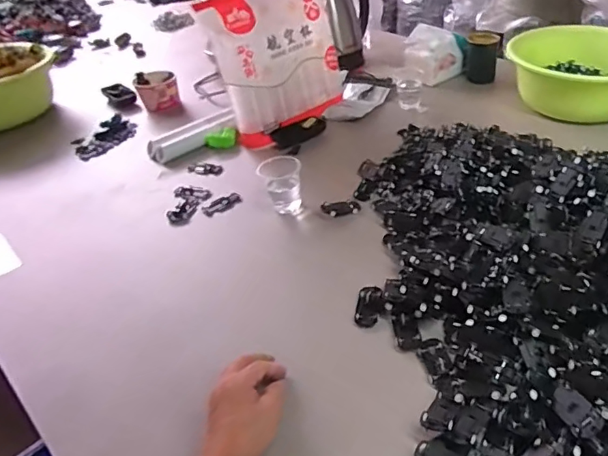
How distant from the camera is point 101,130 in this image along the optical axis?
113.3cm

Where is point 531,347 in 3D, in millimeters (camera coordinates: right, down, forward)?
(254, 132, 514)

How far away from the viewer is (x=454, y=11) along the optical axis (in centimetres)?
260.0

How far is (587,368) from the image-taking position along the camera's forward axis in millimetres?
444

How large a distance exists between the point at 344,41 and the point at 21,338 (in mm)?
944

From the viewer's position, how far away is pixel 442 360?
0.536 m

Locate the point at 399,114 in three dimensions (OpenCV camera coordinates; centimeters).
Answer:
(20.9, -24.4, 104.2)

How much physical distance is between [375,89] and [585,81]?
0.459 m

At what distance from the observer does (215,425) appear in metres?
0.492

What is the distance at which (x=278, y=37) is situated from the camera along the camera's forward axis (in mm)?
961

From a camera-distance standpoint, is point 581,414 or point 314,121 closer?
point 581,414

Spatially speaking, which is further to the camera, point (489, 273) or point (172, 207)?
point (172, 207)

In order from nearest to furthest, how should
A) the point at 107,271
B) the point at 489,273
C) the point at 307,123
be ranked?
the point at 489,273, the point at 107,271, the point at 307,123

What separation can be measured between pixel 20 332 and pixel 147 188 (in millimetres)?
304

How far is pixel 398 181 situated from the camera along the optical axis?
822 mm

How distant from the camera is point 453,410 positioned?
1.589 feet

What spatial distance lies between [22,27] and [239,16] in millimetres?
1174

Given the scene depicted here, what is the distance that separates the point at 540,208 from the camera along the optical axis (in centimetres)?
62.1

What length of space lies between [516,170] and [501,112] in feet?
1.493

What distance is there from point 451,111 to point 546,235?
22.04 inches

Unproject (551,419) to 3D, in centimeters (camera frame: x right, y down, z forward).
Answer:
(23.9, 18.6, 44.4)

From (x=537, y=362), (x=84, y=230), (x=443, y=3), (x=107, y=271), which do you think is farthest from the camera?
(x=443, y=3)

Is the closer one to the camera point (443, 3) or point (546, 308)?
point (546, 308)
